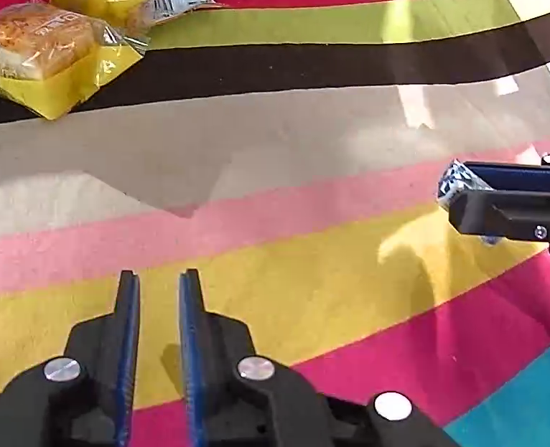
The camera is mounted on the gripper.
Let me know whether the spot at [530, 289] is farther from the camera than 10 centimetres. Yes
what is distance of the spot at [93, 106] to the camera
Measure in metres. 0.18 metres
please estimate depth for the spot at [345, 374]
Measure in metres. 0.14 metres
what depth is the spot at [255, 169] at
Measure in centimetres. 18 centimetres
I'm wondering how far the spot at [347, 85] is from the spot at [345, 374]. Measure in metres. 0.16 metres
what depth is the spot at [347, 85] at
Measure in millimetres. 242 millimetres
